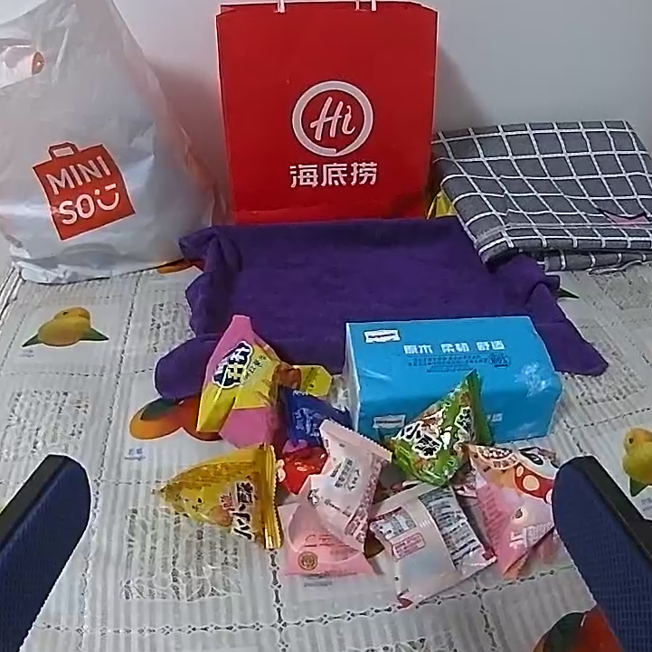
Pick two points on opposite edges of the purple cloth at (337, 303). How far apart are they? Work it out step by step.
Real span ≈ 34.4 cm
Edges: (191, 312), (555, 291)
Span in pixels = √((555 − 191)² + (312 − 291)²) = 365 px
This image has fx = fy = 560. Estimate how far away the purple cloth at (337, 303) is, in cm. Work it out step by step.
Depth = focal length × real span / span in pixels = 560 × 34.4 / 365 = 52.8 cm
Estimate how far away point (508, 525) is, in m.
0.30
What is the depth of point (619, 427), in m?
0.41
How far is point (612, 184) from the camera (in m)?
0.67
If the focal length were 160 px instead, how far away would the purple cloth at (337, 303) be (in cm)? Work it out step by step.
Depth = focal length × real span / span in pixels = 160 × 34.4 / 365 = 15.1 cm
